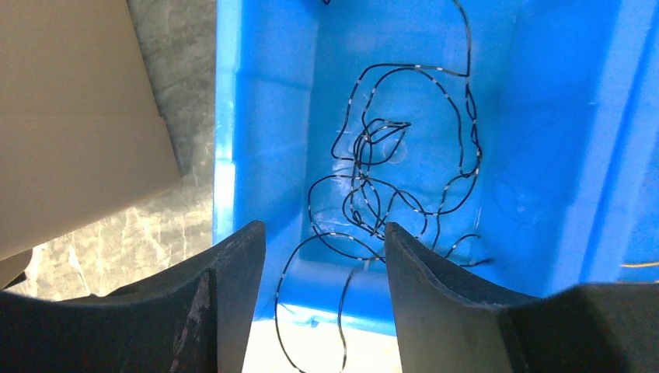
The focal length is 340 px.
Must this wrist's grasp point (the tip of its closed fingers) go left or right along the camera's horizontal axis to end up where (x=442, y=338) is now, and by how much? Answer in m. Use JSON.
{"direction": "right", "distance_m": 0.027}

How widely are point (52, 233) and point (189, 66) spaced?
15.1 cm

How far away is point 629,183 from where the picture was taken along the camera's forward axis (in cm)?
12.1

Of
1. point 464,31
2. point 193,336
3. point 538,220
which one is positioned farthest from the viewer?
point 464,31

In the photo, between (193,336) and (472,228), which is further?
(472,228)

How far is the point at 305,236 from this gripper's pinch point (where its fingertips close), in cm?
11.5

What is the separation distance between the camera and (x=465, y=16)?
0.21 meters

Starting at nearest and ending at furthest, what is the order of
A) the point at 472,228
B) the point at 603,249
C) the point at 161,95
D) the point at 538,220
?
the point at 603,249 → the point at 538,220 → the point at 472,228 → the point at 161,95

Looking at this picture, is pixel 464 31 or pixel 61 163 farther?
pixel 464 31

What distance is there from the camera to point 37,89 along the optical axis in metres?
0.16

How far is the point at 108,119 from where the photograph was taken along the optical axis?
200 mm

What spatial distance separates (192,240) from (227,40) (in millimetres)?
201

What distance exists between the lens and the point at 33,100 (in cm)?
15.5

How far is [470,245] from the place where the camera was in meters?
0.24

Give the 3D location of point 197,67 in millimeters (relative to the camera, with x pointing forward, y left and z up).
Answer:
(253, 104, 88)

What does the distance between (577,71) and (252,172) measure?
147 millimetres

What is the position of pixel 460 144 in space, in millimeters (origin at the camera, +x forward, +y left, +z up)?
(226, -84, 27)

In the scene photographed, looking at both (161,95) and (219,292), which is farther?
(161,95)

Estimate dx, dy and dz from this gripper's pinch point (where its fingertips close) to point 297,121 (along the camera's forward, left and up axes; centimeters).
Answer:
(6.7, 1.9, 5.9)

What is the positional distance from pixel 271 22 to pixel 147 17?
155mm

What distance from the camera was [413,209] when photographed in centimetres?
24.1

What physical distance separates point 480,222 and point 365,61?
134mm

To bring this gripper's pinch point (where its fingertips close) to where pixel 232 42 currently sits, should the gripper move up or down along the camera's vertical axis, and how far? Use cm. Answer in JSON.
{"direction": "up", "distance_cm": 7.5}

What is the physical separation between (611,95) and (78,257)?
0.40 m

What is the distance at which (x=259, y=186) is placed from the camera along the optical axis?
17.1cm

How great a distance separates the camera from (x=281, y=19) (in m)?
0.17

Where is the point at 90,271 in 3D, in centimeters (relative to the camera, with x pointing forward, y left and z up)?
(31.1, 22.9, -8.1)
